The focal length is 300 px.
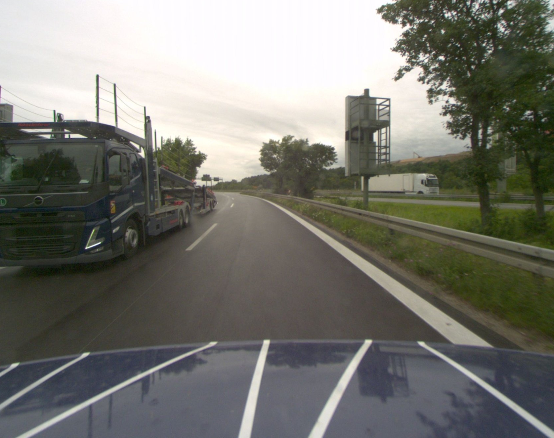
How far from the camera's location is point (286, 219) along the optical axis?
14785 mm

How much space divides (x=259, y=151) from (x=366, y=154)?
32.2 meters

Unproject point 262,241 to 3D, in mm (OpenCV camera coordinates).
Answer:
(-476, 668, 9208)

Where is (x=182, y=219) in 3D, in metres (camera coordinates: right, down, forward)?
(-3.74, -0.01, 11.70)

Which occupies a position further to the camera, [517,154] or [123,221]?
[517,154]

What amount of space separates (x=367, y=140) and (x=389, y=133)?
0.94 metres

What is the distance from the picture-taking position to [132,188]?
7002 millimetres

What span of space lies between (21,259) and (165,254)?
3.05 meters

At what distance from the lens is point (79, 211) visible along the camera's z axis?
564 cm

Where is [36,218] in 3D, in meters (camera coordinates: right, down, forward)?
(-4.59, -0.01, 5.59)

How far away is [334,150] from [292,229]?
2683 centimetres

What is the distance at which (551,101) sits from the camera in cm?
1161

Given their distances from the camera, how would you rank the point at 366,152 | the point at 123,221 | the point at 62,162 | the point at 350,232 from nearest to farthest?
the point at 123,221, the point at 62,162, the point at 350,232, the point at 366,152

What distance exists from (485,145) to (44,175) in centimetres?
1178

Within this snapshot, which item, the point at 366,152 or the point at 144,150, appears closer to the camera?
the point at 144,150

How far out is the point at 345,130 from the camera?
13.5m

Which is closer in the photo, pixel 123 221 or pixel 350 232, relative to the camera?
pixel 123 221

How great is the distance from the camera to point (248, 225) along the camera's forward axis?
13124 millimetres

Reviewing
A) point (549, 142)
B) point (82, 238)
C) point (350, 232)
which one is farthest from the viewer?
point (549, 142)

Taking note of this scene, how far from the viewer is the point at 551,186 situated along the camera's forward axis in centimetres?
1357

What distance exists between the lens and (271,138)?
4529cm

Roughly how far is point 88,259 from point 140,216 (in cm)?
187

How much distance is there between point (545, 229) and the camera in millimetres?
13779
